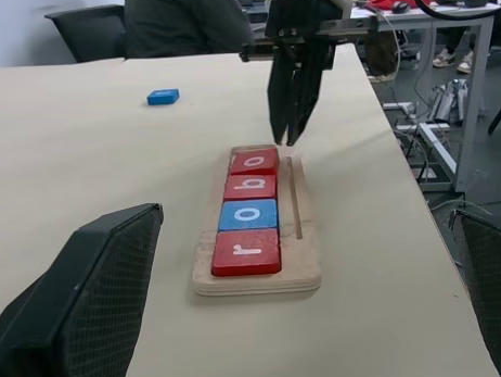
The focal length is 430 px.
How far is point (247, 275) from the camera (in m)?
0.189
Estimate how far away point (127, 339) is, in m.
0.078
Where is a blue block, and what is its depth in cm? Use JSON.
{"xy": [253, 213], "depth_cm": 22.4}
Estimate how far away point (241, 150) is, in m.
0.312
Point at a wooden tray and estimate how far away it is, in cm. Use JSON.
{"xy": [299, 274], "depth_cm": 18.7}
